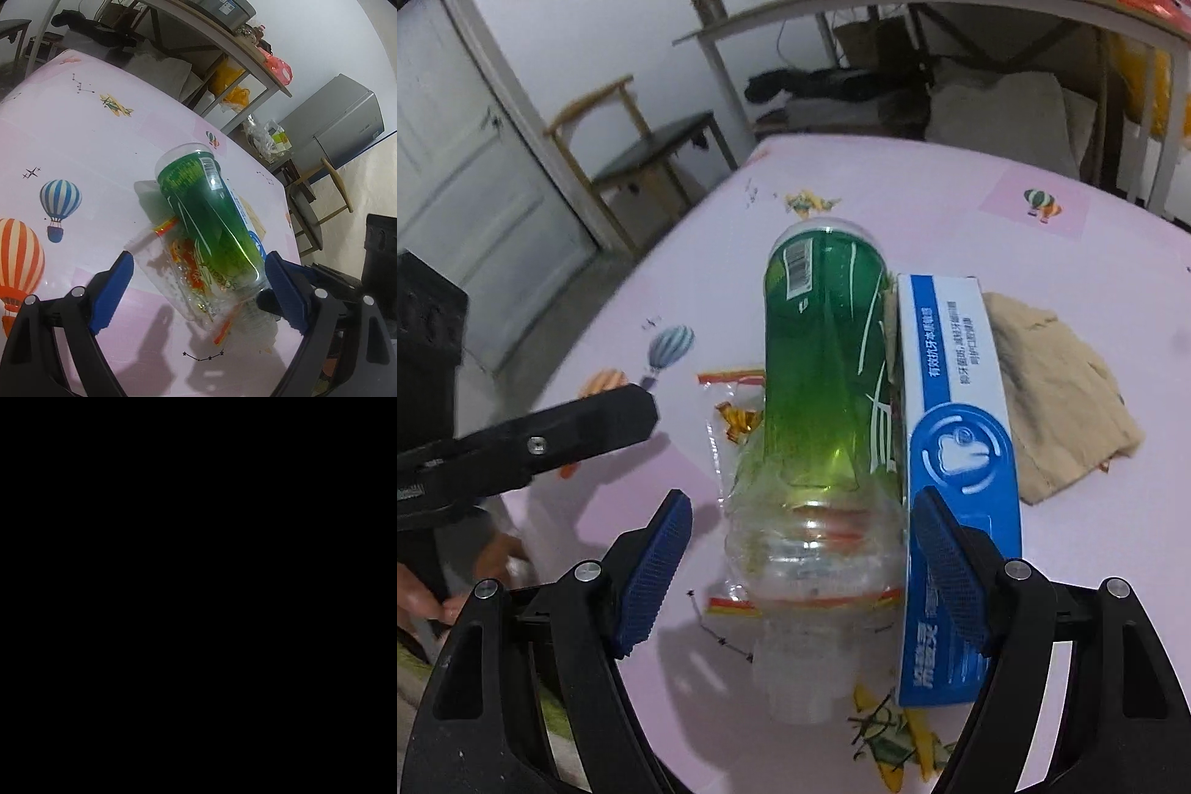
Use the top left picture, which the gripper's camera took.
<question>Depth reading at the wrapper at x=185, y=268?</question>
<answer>~6.9 inches</answer>
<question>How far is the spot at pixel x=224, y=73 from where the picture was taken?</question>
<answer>~54.5 inches</answer>
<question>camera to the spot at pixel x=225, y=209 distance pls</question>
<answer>~6.9 inches</answer>
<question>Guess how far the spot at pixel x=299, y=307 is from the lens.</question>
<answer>~2.6 inches</answer>
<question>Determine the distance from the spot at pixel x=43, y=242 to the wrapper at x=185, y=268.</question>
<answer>~5.3 inches</answer>
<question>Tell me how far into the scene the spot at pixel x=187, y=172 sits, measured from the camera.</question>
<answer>~7.0 inches</answer>
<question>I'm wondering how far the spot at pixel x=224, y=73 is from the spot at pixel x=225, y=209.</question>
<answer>~65.4 inches</answer>
